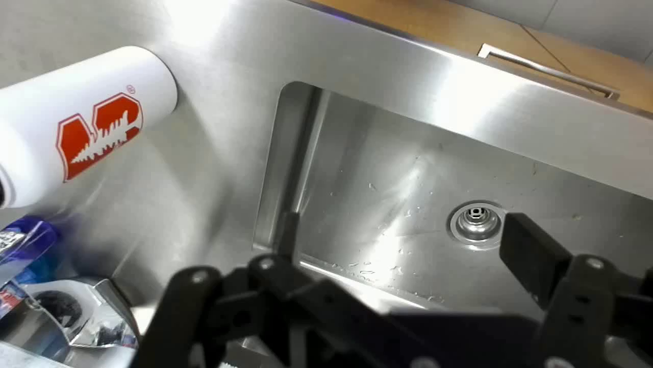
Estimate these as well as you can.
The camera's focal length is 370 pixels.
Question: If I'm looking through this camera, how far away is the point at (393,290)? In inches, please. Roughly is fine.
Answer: around 23 inches

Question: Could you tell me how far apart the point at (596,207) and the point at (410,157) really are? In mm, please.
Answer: around 223 millimetres

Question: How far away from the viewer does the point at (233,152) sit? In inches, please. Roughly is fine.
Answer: around 19 inches

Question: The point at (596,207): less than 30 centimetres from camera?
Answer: no

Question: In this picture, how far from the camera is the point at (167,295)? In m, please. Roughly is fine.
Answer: around 0.10 metres

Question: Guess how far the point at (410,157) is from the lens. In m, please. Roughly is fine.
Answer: around 0.45 metres

